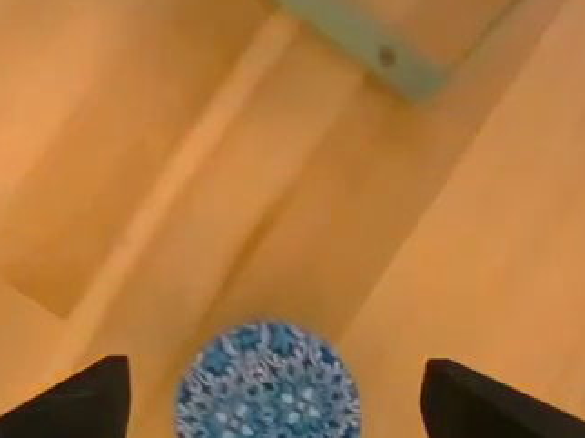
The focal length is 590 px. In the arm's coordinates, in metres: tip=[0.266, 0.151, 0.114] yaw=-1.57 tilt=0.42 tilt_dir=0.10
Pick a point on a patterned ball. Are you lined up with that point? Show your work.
Patterned ball: pixel (269, 398)
Where the gripper would land: (263, 354)
Error right in the image ~ 0.002 m
Error up in the image ~ -0.014 m
Image right, in the arm's axes = (cos(yaw), sin(yaw)) = (cos(-1.57), sin(-1.57)) = (0.001, -1.000)
Image up, in the arm's axes = (-sin(yaw), cos(yaw)) = (1.000, 0.001)
Move = error right * image right + error up * image up = 0.002 * (0.001, -1.000) + (-0.014) * (1.000, 0.001) = (-0.014, -0.002) m
Goal = tip + move = (0.266, 0.151) + (-0.014, -0.002) = (0.252, 0.149) m
Length of the move = sqrt((-0.014)**2 + (-0.002)**2) = 0.014 m
Lined up (within 0.02 m)? 0.014 < 0.02, so yes
